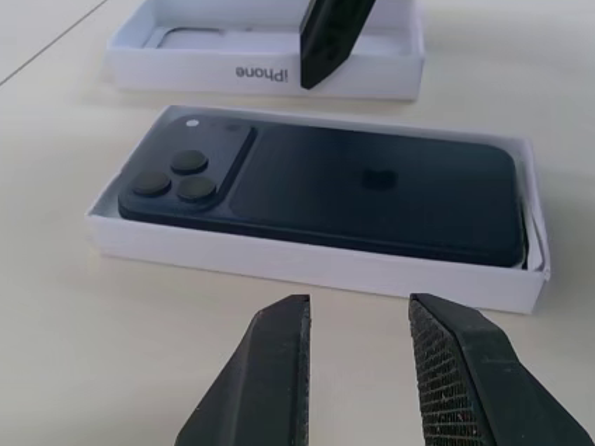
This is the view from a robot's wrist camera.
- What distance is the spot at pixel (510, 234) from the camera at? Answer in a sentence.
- The spot at pixel (510, 234) sits 7.6 inches from the camera.
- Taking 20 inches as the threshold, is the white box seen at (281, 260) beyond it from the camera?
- No.
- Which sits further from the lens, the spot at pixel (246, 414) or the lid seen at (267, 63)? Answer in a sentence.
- Between the lid seen at (267, 63) and the spot at pixel (246, 414), the one lying at greater depth is the lid seen at (267, 63).
